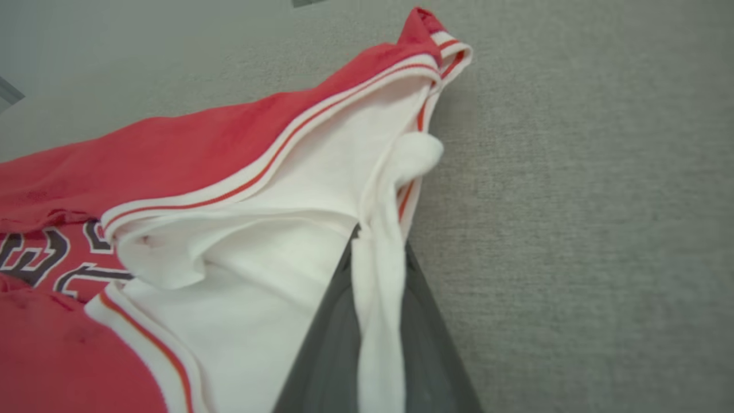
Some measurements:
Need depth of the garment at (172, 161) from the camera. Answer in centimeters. 15.9 cm
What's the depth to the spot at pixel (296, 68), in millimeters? 200 mm
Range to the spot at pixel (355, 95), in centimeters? 12.0 cm
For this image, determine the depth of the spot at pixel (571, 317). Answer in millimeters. 85 mm
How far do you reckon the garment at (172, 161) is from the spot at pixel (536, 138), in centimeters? 18.8 cm
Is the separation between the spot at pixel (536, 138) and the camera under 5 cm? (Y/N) N
